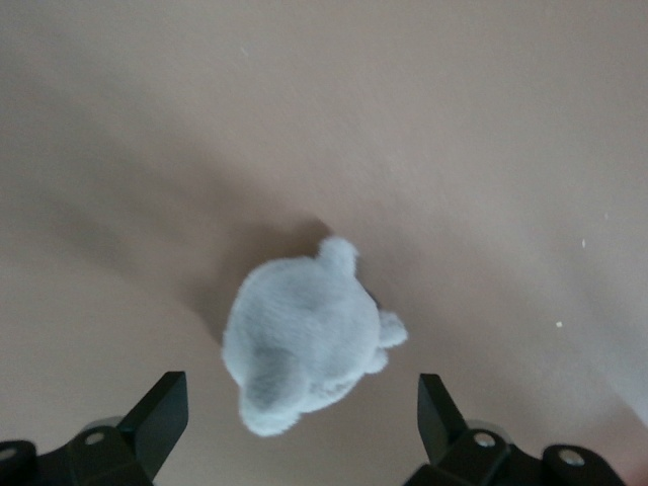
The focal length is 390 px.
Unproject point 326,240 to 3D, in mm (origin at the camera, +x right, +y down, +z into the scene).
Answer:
(0, -4, 231)

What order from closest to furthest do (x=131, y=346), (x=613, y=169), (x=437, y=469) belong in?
(x=437, y=469), (x=131, y=346), (x=613, y=169)

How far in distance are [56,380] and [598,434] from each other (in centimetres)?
45.3

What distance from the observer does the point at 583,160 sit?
25.9 cm

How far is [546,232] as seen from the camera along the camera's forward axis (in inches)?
10.78

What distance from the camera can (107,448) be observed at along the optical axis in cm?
10.0

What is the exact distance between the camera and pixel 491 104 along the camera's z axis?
0.764 ft

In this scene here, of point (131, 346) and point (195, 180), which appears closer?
point (195, 180)

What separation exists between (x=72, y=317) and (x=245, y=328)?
110 millimetres

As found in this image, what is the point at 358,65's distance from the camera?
210 mm

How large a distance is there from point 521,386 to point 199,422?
25.5cm

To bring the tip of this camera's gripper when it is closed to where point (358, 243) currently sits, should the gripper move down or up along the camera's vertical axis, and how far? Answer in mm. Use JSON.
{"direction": "up", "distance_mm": 65}

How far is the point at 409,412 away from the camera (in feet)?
1.008

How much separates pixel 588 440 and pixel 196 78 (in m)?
0.447

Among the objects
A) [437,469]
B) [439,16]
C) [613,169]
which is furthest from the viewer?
[613,169]

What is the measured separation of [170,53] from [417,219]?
0.166 meters

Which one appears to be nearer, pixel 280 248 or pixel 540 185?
pixel 280 248

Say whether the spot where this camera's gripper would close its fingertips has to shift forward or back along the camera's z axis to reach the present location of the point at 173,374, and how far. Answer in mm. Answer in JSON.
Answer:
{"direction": "back", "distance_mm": 20}

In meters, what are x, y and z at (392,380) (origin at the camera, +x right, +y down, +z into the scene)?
(0.049, 0.099, 0.292)

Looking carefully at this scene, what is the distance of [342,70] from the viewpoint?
8.24 inches

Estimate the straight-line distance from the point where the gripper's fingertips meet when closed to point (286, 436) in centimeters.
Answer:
14.8

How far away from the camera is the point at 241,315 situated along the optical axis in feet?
0.668

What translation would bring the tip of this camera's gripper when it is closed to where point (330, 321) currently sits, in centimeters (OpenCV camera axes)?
(1.2, -2.4, 3.8)

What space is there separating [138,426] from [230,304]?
130 millimetres

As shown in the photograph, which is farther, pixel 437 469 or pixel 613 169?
pixel 613 169

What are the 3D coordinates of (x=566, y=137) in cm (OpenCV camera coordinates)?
(15.4, -7.1, 25.1)

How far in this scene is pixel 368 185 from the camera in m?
0.235
